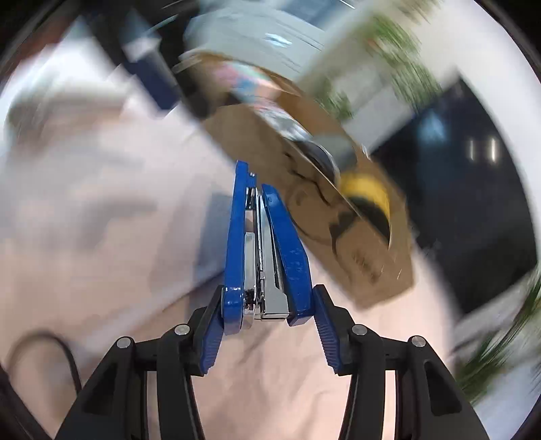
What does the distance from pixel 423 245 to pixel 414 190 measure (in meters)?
0.245

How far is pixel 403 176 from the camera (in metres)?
0.709

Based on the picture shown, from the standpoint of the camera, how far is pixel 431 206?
0.665m

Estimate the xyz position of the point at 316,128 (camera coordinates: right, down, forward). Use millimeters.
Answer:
(117, -253, 463)

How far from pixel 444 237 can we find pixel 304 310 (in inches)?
36.17

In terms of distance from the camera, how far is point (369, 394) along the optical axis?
4.0 centimetres

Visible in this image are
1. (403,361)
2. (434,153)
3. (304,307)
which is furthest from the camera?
(434,153)

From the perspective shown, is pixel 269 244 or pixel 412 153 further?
pixel 412 153

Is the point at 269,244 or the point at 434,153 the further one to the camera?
the point at 434,153

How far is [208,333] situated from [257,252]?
0.189 feet

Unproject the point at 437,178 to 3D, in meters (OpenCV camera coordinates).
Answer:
(0.674, -0.207, 0.615)

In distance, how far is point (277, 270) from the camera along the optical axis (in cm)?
11.1

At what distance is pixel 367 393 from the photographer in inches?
1.61

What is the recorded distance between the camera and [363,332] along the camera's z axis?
6.9 cm

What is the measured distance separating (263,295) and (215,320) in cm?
2.8

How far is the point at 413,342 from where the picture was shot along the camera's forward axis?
0.198 ft

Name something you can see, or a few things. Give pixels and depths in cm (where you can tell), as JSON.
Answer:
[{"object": "blue stapler", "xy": [267, 257], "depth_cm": 11.7}, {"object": "black cable", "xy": [71, 361]}]

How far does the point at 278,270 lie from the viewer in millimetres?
111
